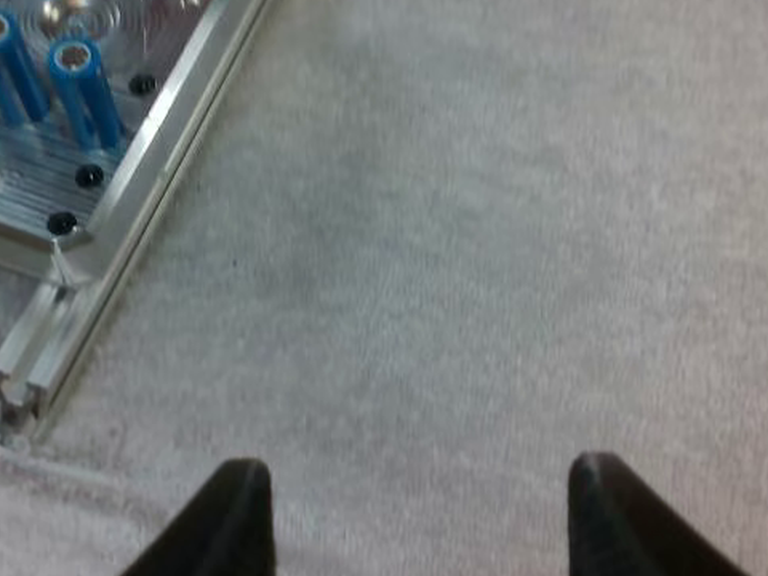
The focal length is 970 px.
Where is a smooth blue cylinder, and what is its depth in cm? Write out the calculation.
Pixel: (77, 76)
Edges: (62, 101), (109, 87)
Size in the image = sqrt((109 - 62)^2 + (101 - 87)^2) = 49 px
Real size: about 1.8 cm
Depth = focal length * real size / size in the image = 970 * 1.8 / 49 = 35.6 cm
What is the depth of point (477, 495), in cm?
38.7
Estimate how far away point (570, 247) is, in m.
0.440
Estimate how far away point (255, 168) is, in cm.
44.6
